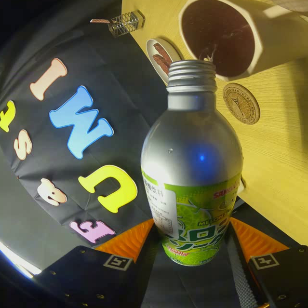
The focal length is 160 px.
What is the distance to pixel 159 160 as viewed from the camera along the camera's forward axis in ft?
0.26

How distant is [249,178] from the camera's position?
0.42m

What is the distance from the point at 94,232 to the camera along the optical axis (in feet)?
3.04

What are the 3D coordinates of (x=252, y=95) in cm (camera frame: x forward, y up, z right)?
(20.1, 11.2, 15.2)

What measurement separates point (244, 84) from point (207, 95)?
0.20m

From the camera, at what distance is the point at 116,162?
790 millimetres

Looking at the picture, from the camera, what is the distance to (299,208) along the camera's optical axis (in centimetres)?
24.3

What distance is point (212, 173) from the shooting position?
0.236 feet

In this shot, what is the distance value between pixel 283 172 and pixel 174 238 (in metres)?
0.29

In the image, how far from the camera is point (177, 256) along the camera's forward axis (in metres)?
0.12

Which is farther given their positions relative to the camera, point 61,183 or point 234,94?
point 61,183

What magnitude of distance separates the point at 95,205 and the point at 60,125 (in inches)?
21.97

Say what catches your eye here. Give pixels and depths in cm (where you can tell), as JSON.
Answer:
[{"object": "bottle", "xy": [191, 166], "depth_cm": 7.2}, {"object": "cup", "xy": [239, 34]}, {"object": "round coaster", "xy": [241, 103], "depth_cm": 24.2}, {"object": "thin pale stream", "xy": [209, 54]}]

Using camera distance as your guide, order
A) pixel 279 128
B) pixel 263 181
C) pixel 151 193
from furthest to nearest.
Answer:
pixel 263 181
pixel 279 128
pixel 151 193

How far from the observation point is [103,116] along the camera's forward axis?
0.73m

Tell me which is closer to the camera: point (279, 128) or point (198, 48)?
point (198, 48)

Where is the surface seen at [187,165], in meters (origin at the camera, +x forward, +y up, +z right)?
(0.072, -0.006, 0.016)

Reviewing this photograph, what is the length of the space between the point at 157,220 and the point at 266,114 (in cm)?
23.9
